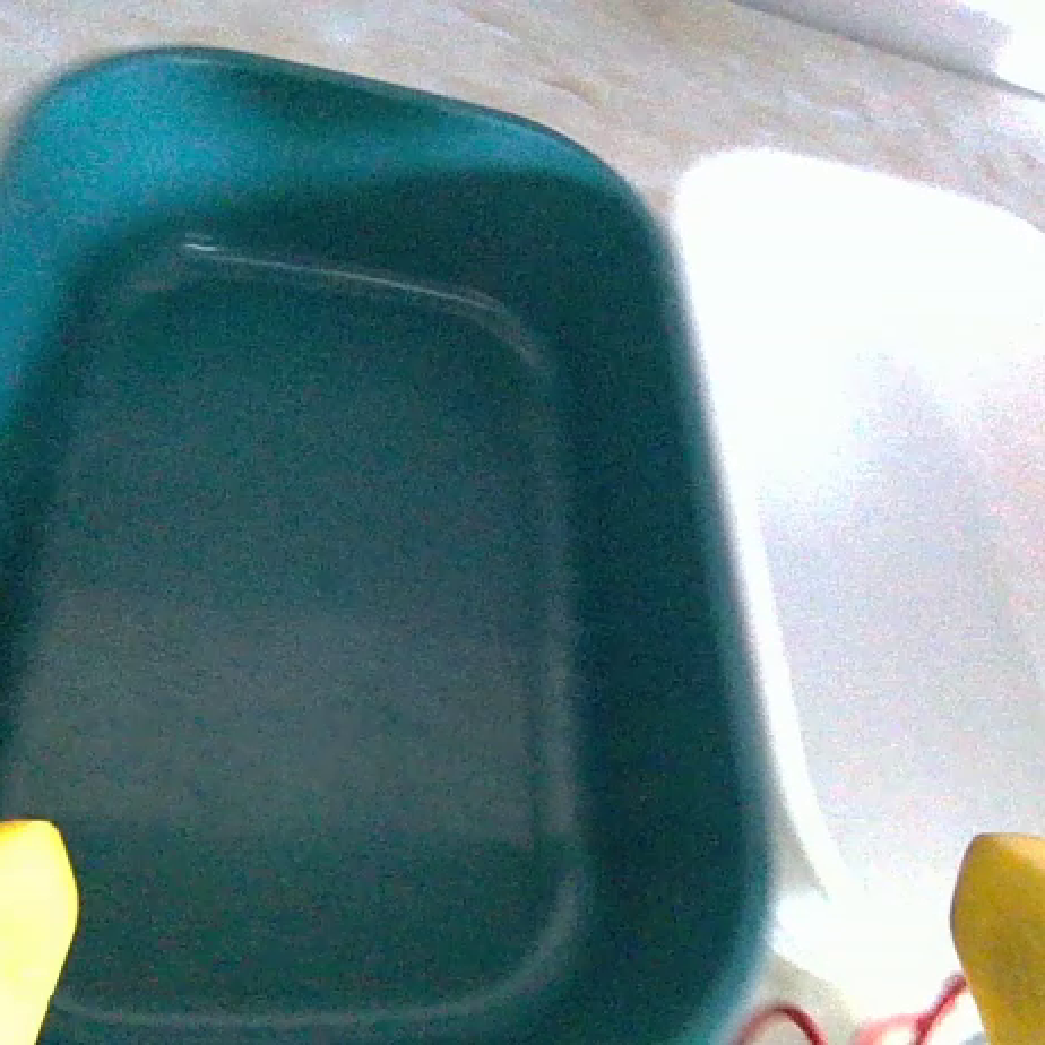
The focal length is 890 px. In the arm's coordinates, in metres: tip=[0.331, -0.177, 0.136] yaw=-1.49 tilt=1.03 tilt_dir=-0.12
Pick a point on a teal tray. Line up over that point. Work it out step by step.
Teal tray: pixel (290, 566)
Where the gripper would land: (338, 978)
Error right in the image: about -0.022 m
Error up in the image: about 0.098 m
Image right, in the arm's axes = (cos(yaw), sin(yaw)) = (cos(-1.49), sin(-1.49)) = (0.081, -0.997)
Image up, in the arm's axes = (-sin(yaw), cos(yaw)) = (0.997, 0.081)
Move = error right * image right + error up * image up = -0.022 * (0.081, -0.997) + 0.098 * (0.997, 0.081) = (0.096, 0.030) m
Goal = tip + move = (0.331, -0.177) + (0.096, 0.030) = (0.427, -0.147) m
Length of the move = sqrt(0.096^2 + 0.030^2) = 0.101 m
Lined up before moving (within 0.02 m)? 0.101 >= 0.02, so no
